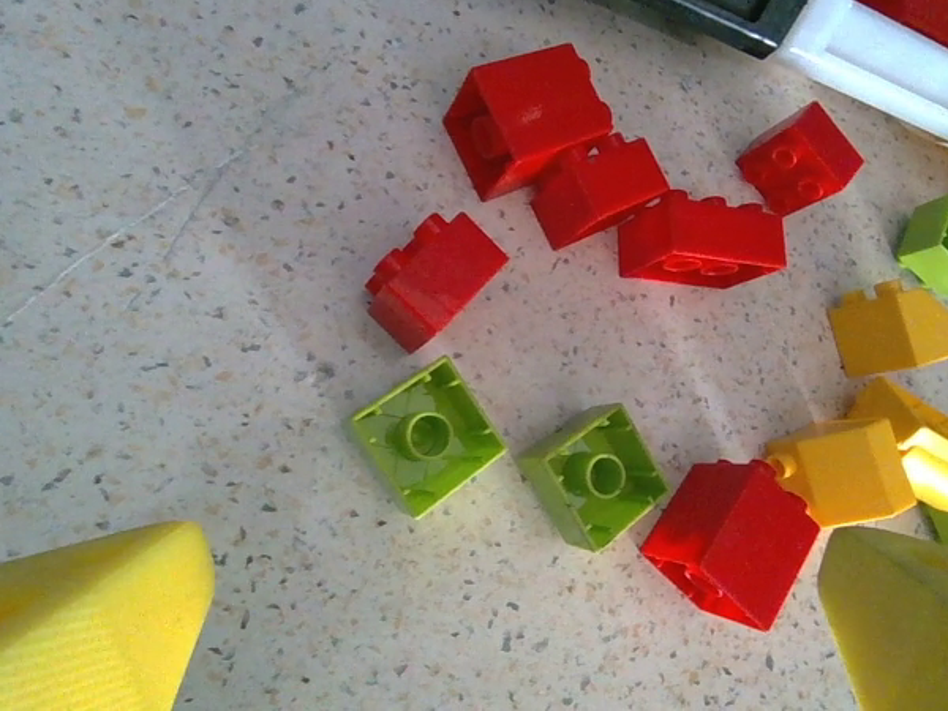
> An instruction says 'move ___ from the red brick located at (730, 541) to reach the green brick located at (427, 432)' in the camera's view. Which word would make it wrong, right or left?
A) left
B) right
B) right
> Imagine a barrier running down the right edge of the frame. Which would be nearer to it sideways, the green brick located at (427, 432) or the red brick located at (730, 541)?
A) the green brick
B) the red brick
B) the red brick
